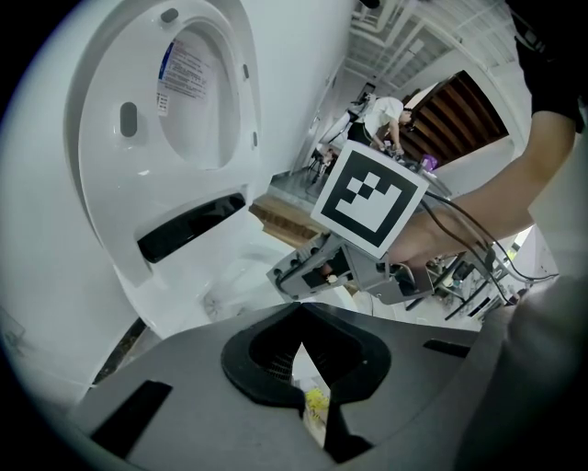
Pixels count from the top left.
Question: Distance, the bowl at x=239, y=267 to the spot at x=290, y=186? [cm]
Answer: 137.4 centimetres

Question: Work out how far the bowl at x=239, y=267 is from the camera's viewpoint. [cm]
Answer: 44.4 centimetres

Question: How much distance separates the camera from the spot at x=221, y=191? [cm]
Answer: 30.0 centimetres

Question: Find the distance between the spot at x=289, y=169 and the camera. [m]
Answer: 1.982 metres

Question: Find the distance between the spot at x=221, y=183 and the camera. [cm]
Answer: 25.9 centimetres

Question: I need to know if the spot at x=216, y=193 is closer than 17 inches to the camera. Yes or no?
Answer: yes

